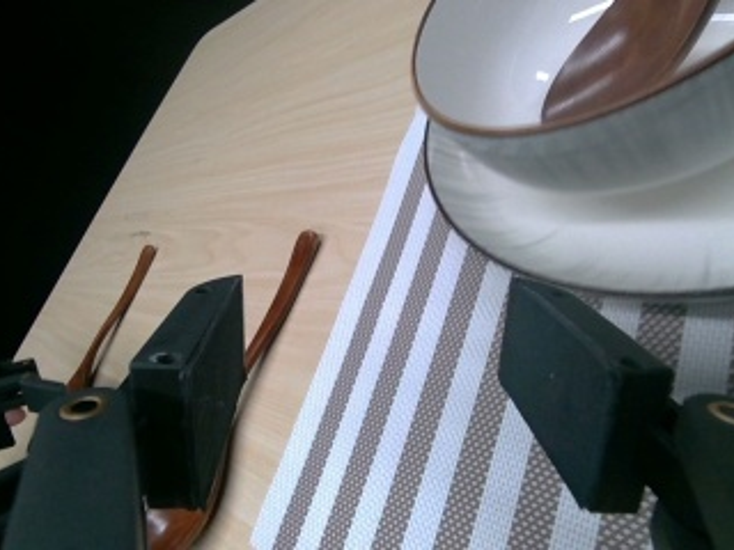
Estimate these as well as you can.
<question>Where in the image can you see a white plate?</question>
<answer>(643, 225)</answer>
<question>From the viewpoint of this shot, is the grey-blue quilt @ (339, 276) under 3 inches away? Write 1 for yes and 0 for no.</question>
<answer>Not found.</answer>
